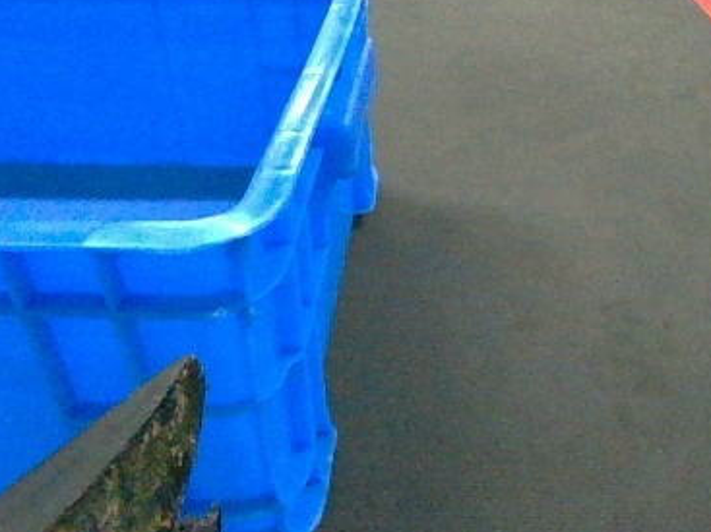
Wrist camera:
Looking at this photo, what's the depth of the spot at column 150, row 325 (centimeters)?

about 25.9 cm

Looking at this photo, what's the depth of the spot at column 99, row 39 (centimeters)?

about 53.5 cm

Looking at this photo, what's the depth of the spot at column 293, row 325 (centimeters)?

about 30.0 cm

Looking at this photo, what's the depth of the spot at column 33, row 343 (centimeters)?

about 26.2 cm

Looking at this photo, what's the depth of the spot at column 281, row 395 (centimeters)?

about 30.8 cm

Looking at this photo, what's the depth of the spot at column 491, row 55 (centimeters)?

about 82.5 cm

